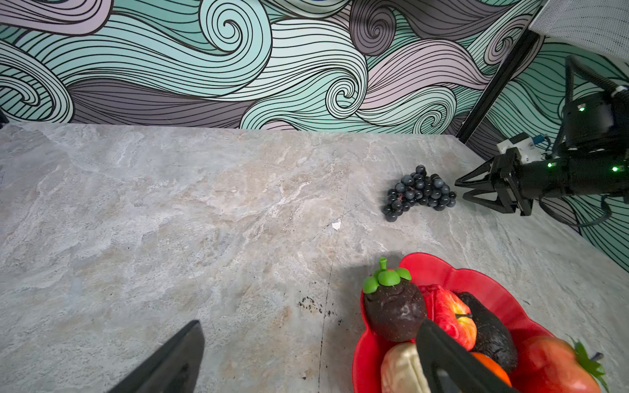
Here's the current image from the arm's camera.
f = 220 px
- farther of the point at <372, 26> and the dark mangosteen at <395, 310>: the point at <372, 26>
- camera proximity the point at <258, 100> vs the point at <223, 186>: the point at <223, 186>
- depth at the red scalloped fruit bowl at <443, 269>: 11.8 inches
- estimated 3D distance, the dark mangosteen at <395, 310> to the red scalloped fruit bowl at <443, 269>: 5.3 inches
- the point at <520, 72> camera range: 24.9 inches
